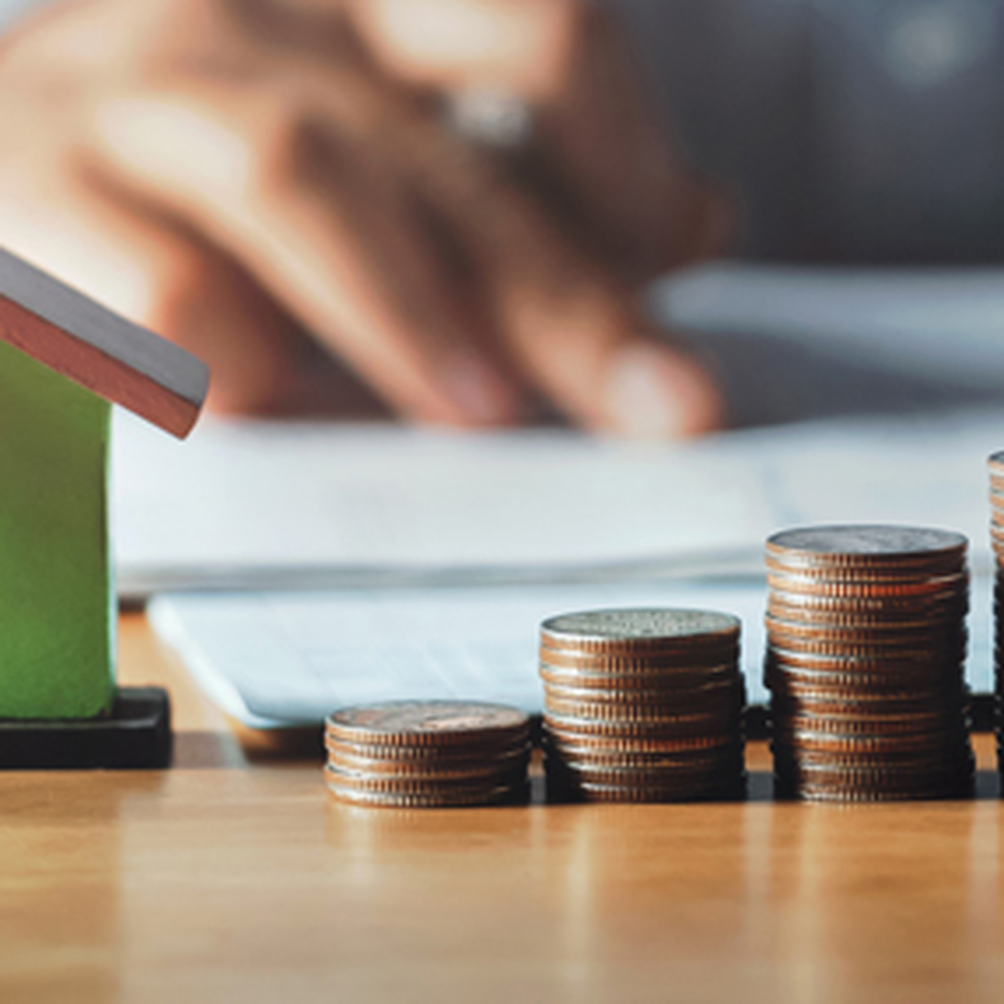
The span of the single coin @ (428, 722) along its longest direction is 0.024 m.
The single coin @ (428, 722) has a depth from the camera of 0.530 m.
